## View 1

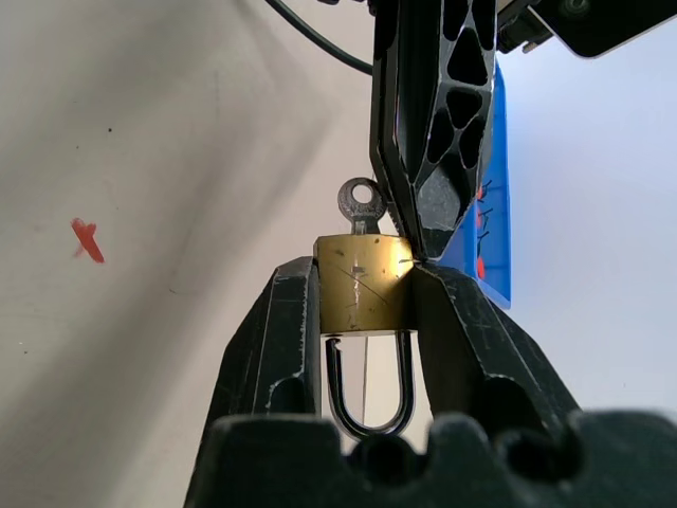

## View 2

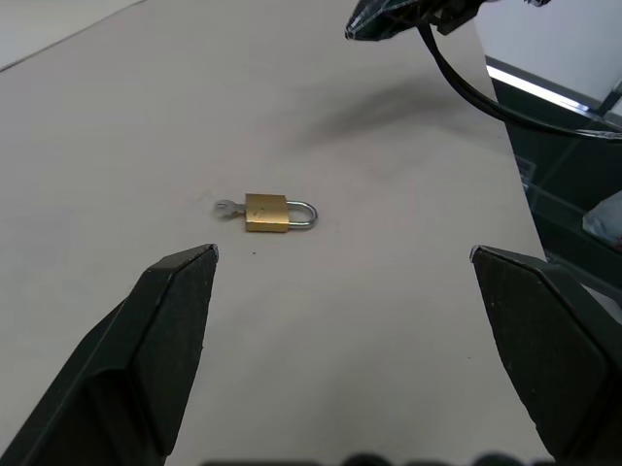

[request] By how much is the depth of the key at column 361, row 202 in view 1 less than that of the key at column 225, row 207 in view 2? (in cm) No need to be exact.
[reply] 12 centimeters.
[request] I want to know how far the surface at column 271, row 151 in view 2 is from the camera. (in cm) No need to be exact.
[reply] 28 centimeters.
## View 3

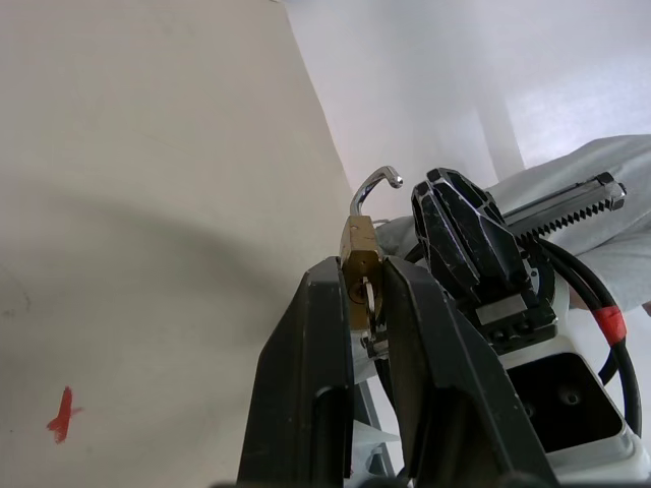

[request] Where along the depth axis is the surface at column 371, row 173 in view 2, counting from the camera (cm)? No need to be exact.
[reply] 28 centimeters.
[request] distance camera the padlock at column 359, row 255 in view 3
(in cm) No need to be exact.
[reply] 10 centimeters.
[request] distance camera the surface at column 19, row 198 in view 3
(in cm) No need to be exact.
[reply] 16 centimeters.
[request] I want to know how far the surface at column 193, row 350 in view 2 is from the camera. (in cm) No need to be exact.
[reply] 8 centimeters.
